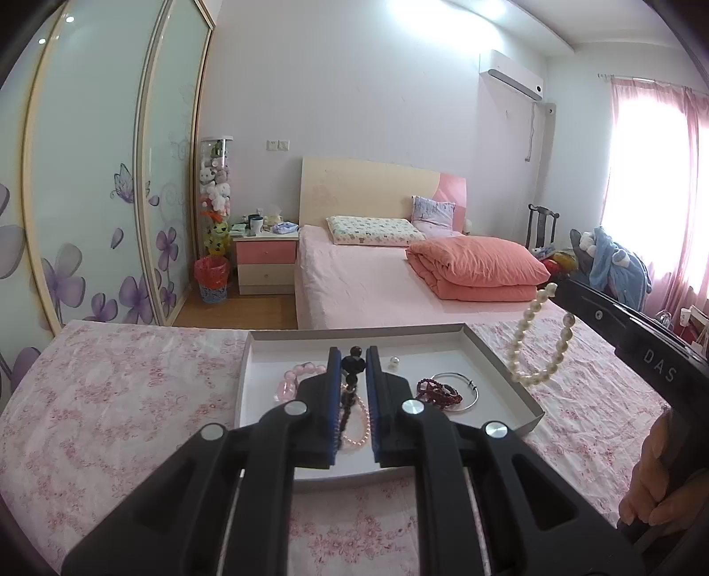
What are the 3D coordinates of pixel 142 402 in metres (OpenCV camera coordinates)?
(-0.251, 0.135, 0.230)

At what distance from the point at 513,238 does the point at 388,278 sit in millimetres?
2249

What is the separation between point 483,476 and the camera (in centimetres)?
5.1

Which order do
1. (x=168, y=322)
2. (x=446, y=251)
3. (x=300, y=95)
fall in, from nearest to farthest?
1. (x=446, y=251)
2. (x=168, y=322)
3. (x=300, y=95)

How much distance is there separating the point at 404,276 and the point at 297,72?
180.8cm

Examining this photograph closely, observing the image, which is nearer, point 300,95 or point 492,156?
point 300,95

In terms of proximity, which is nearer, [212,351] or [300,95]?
[212,351]

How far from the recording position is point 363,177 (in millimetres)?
2080

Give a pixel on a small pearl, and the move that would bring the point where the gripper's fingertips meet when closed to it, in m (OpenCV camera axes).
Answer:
(393, 363), offset (0.055, 0.066, 0.225)

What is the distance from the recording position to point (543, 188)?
2.45 metres

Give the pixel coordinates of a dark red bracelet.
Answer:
[437, 392]

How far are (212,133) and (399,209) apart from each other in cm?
171.1

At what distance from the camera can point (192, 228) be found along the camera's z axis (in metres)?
1.91

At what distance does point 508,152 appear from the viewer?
7.512ft

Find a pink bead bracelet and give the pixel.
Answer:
(295, 377)

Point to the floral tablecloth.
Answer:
(124, 399)

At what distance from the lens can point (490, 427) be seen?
0.06m

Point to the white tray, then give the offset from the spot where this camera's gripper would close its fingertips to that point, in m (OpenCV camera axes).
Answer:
(501, 377), offset (0.204, 0.087, 0.191)

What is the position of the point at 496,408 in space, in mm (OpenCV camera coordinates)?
(184, 153, 290)

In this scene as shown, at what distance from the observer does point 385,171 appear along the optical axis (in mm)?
2101

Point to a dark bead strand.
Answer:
[350, 386]

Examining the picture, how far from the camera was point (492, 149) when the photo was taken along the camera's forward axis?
2.24 meters

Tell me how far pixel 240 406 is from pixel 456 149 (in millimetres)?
2641
